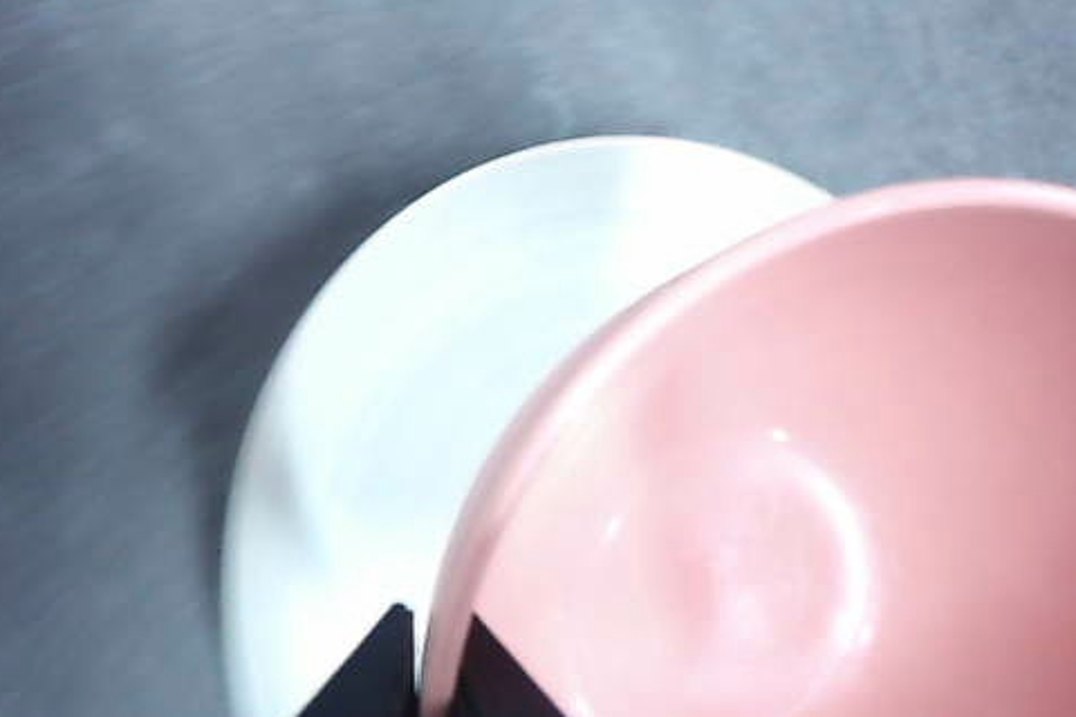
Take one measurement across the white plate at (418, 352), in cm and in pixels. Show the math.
Real size ≈ 15.3 cm
Edges: (224, 621), (670, 139)
Size in the image = √((670 - 224)² + (621 - 139)²) = 657 px
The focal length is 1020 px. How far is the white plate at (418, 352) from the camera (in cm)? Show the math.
Distance = focal length × real size / size in the image = 1020 × 15.3 / 657 = 23.8 cm
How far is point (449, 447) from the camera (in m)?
0.24
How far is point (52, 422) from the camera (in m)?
0.22
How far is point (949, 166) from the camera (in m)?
0.31
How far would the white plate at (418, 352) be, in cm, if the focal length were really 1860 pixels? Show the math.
Distance = focal length × real size / size in the image = 1860 × 15.3 / 657 = 43.3 cm
